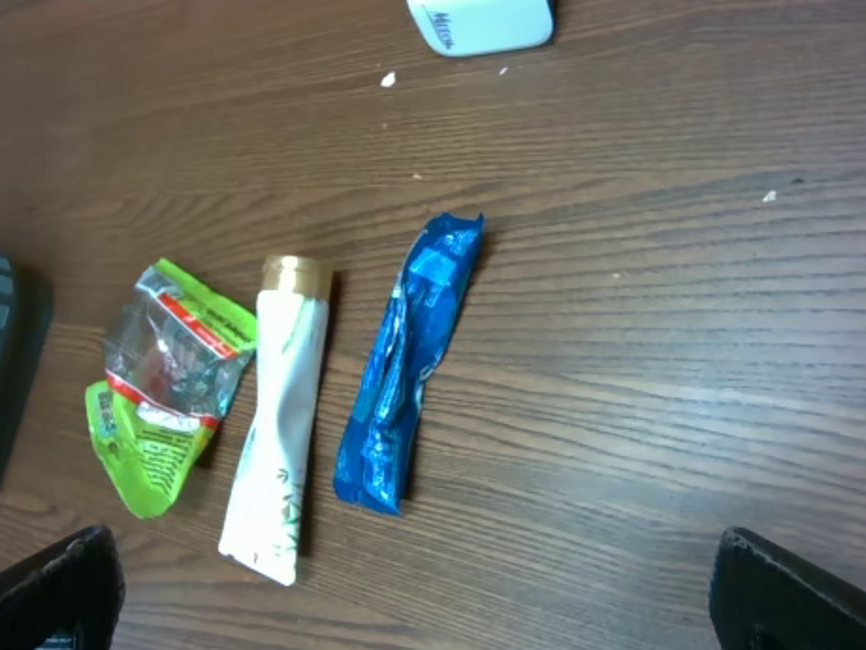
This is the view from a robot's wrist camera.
### If the camera swivels sideways, in which direction, right or left, is the green packet at [181, 336] lost before it is ever centred?
right

### If the image is split into two equal columns numbered 0 and 1 from the left, which holds the white tube, column 0 or column 1?
column 0

### After a horizontal flip of this photo, the gripper would be on which side of the white tube: left or right?
left

### After turning this image 90 degrees to the right, is the green packet at [181, 336] in the top or bottom half?
top

